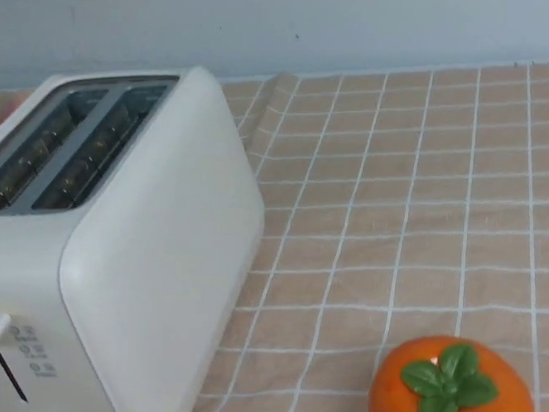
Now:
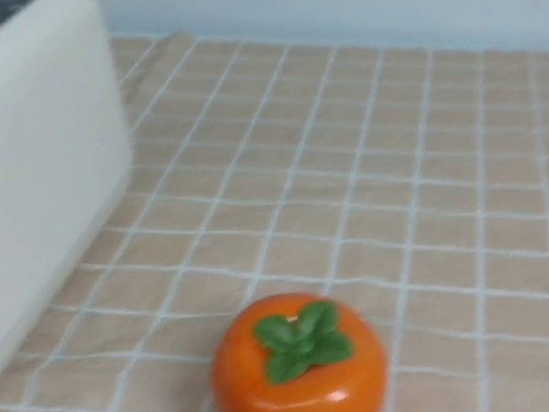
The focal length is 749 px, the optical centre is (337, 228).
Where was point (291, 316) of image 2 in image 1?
[434, 358]
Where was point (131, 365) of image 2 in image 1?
[296, 401]
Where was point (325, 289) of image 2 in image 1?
[457, 318]
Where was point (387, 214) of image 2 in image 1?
[507, 239]
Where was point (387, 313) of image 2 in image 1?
[521, 339]
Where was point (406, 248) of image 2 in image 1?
[530, 272]
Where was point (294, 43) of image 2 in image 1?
[393, 71]
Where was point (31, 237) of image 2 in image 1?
[196, 297]
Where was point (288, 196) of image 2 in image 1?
[410, 229]
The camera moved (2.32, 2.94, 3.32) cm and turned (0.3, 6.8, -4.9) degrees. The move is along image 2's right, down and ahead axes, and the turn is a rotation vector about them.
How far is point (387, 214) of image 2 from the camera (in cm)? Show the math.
In image 1: (507, 239)
Lens distortion: small
With the camera's turn undone = (507, 239) rotated by (-0.3, -6.8, 4.9) degrees = (414, 253)
Shift in y = 253 − 214 = 39 px
Pixels from centre = 253 − 228 = 25 px
Depth = (focal length × move down − pixels from centre × move ahead) ÷ shift = (749 × 2.94 − 25 × 3.32) ÷ 39 = (2202.06 − 83) ÷ 39 = 2119.06 ÷ 39 = 54.3 cm
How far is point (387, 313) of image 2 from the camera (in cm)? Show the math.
In image 1: (521, 339)
Lens distortion: small
With the camera's turn undone = (521, 339) rotated by (-0.3, -6.8, 4.9) degrees = (419, 352)
Shift in y = 352 − 313 = 39 px
Pixels from centre = 352 − 228 = 124 px
Depth = (focal length × move down − pixels from centre × move ahead) ÷ shift = (749 × 2.94 − 124 × 3.32) ÷ 39 = (2202.06 − 411.68) ÷ 39 = 1790.38 ÷ 39 = 45.9 cm
